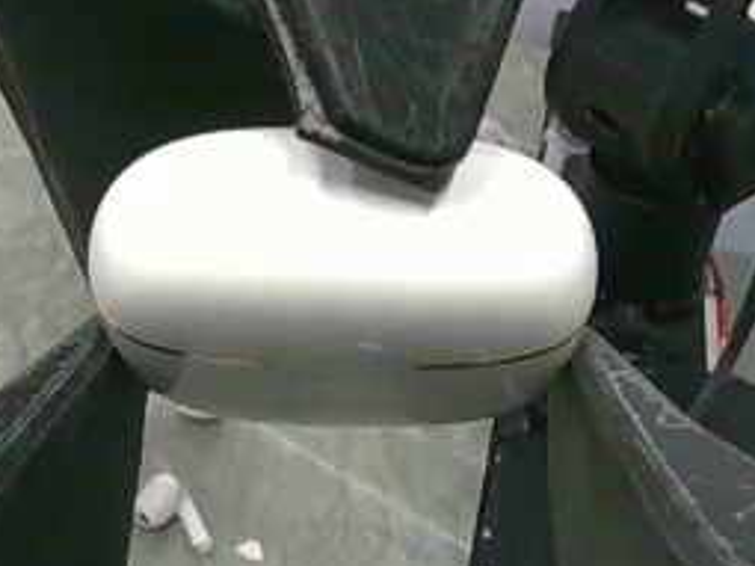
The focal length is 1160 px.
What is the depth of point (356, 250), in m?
0.11
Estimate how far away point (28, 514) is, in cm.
9.6
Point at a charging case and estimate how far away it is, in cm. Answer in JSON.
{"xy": [276, 280], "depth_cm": 10.8}
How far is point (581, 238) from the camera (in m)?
0.11
